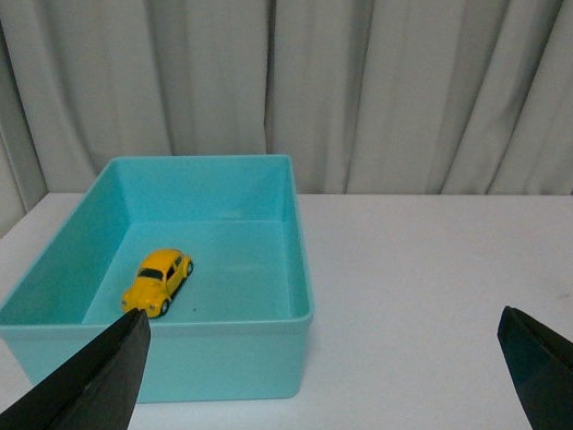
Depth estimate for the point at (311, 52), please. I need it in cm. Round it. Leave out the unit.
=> 55
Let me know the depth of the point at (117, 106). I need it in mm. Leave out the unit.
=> 584
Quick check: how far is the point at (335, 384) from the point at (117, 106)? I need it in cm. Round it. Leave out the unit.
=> 45
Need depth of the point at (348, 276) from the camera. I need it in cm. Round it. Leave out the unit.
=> 53
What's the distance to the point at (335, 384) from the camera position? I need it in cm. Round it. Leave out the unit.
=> 39
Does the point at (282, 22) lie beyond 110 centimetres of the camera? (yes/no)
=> no
